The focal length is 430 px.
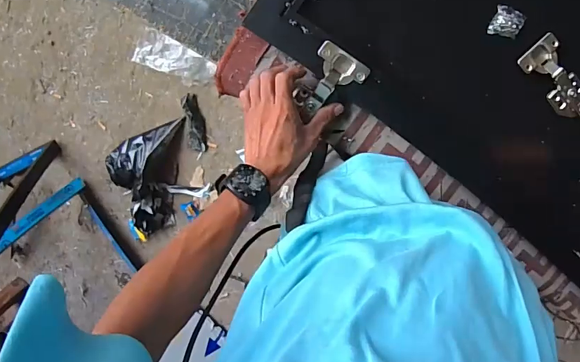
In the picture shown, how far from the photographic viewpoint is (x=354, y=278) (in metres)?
0.31

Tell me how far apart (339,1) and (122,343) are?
1.342ft

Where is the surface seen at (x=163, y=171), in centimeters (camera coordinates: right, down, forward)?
(-40.1, -3.6, 133.3)

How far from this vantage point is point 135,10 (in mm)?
508

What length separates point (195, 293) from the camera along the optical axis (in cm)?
38.6

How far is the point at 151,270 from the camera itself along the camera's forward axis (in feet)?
1.20

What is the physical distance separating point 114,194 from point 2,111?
635 mm

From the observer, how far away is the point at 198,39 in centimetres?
51.1

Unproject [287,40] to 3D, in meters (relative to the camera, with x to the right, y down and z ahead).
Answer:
(-0.005, -0.161, 0.476)

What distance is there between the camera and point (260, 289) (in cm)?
37.0

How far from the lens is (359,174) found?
464 millimetres

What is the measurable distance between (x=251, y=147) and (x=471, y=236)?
25.5cm

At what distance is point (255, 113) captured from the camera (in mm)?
474

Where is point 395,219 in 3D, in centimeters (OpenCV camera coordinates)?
(9.1, 3.2, 36.1)

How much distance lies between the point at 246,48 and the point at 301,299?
31.7 cm

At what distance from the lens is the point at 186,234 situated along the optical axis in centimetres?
41.1
